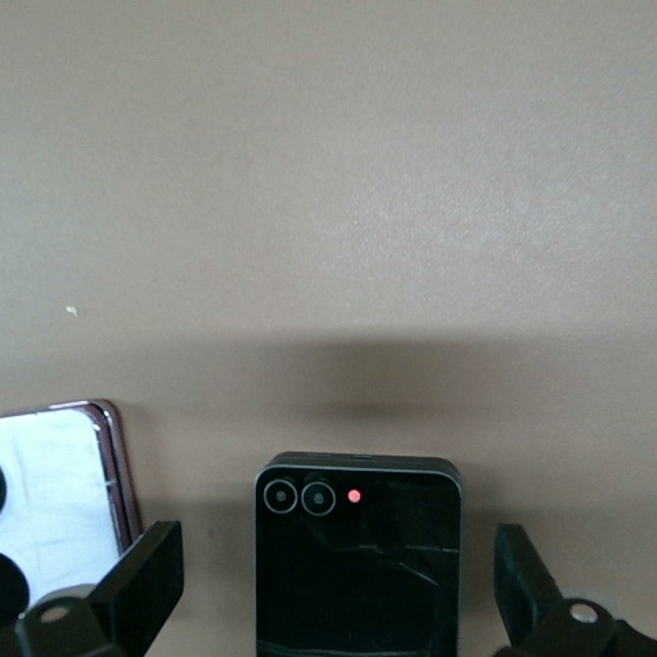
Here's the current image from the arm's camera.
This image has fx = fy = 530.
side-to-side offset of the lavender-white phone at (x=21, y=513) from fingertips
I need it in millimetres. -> Left by 117 mm.
